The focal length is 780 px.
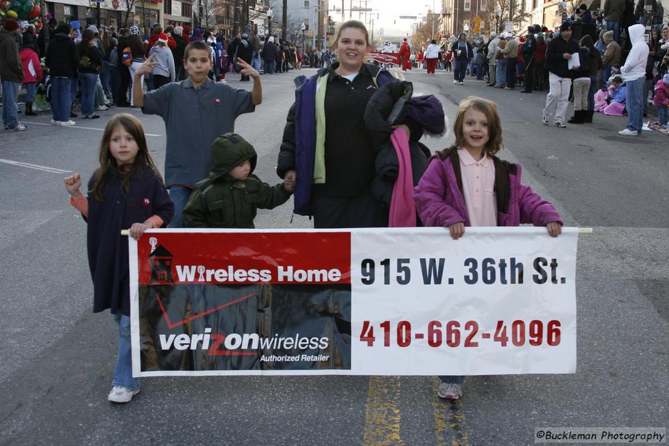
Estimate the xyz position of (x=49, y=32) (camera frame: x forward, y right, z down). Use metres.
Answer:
(18.41, -6.75, -4.52)

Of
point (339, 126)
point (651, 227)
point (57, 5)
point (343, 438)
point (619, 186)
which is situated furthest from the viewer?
point (57, 5)

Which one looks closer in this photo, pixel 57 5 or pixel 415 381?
pixel 415 381

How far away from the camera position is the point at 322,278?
13.6 feet

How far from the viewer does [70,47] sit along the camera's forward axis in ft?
50.1

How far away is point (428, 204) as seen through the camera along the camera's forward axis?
4141mm

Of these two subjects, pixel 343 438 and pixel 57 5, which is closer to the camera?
pixel 343 438

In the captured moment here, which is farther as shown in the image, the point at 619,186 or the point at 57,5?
the point at 57,5

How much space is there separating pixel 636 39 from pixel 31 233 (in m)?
11.4

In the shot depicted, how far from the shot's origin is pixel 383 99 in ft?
14.4

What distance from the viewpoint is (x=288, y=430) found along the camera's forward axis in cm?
381

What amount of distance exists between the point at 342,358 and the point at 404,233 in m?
0.74

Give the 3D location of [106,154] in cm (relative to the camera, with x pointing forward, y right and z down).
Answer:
(411, -120, -36)

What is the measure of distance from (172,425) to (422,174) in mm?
1970

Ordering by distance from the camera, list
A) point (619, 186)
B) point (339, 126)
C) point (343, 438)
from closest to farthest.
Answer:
1. point (343, 438)
2. point (339, 126)
3. point (619, 186)

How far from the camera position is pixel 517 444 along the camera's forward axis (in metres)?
3.68

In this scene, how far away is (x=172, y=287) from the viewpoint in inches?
163

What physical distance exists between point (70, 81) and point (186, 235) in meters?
12.5

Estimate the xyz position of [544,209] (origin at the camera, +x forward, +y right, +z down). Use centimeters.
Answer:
(412, 112, -7)

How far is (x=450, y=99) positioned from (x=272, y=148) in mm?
10337

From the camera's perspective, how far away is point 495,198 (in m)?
4.20

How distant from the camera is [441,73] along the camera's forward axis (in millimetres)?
41812

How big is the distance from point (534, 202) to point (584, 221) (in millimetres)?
4239
